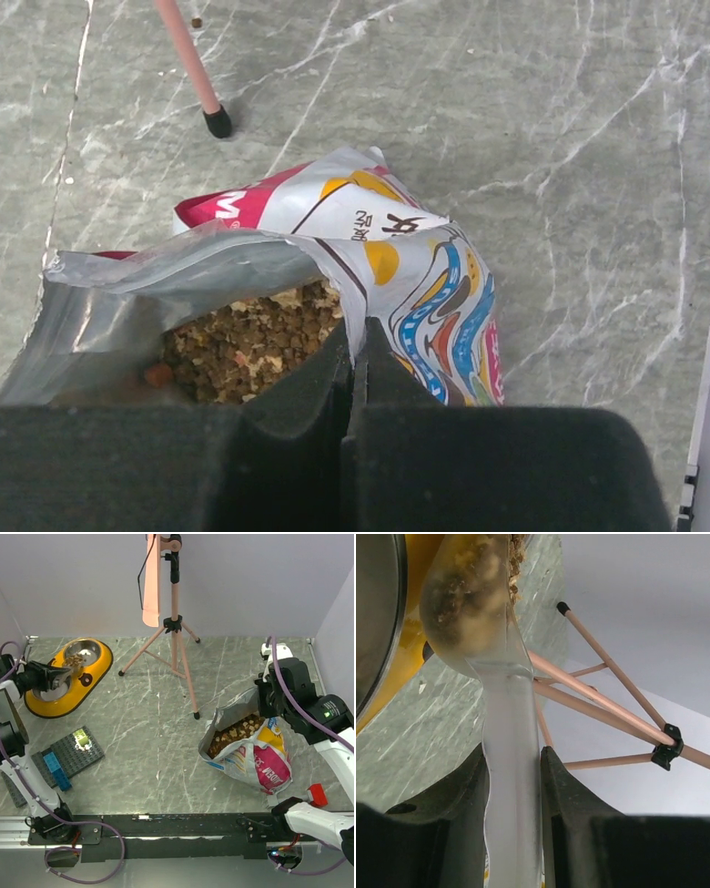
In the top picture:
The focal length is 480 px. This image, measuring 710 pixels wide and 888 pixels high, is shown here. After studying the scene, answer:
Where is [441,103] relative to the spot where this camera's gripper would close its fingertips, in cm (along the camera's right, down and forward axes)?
(7.5, -16.3, 27.6)

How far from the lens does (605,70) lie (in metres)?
0.427

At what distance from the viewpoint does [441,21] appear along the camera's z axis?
42.5 centimetres

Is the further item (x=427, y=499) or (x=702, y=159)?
(x=702, y=159)

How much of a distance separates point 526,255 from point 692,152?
18.6 cm

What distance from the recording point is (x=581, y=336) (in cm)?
42.7

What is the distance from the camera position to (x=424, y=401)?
0.081 meters

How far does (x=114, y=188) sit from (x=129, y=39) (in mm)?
130

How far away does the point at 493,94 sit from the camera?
1.397 ft

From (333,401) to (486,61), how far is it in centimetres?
41.9

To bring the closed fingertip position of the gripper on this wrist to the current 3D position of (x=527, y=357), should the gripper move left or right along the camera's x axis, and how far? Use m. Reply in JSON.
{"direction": "right", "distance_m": 0.154}

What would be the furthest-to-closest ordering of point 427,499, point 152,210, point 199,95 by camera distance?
point 152,210, point 199,95, point 427,499

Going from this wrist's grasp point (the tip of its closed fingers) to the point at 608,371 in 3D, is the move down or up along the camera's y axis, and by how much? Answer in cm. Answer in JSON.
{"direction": "down", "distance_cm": 7.9}

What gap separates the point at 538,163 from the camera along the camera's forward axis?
426mm

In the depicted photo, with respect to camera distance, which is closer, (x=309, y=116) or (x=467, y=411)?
(x=467, y=411)

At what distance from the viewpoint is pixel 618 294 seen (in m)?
0.427

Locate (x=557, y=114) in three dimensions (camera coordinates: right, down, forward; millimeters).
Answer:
(184, -137, 426)

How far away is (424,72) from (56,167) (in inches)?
13.00

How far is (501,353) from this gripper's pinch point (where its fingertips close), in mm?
312

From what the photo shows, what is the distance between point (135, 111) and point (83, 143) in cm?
5.2

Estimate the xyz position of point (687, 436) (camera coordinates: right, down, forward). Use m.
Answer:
(0.308, 0.158, 0.428)

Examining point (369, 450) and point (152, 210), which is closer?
point (369, 450)

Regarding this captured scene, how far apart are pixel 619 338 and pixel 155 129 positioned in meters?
0.454

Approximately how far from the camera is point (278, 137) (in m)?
0.424

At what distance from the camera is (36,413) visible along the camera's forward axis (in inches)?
1.37

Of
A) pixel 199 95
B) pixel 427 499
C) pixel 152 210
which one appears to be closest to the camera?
pixel 427 499

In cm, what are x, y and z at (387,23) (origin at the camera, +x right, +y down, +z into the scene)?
(2.9, -21.6, 42.5)
